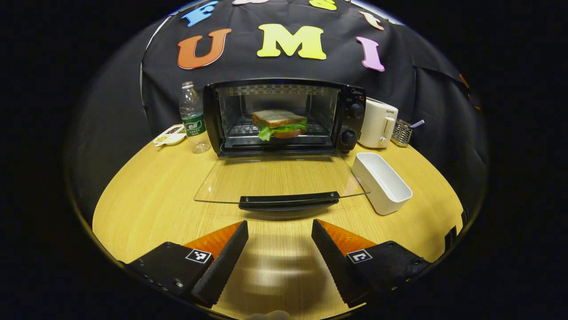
What is the depth value of the sandwich at <280, 123>?
[a] 191 millimetres
[b] 275 millimetres
[c] 132 millimetres
[d] 91 millimetres
[b]
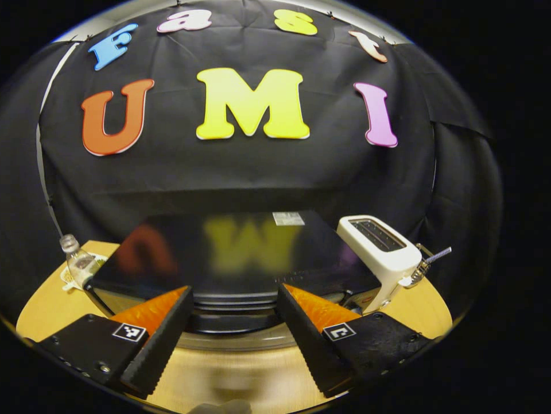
What is the depth value of the surface at <299, 80>?
[a] 304 millimetres
[b] 468 millimetres
[b]
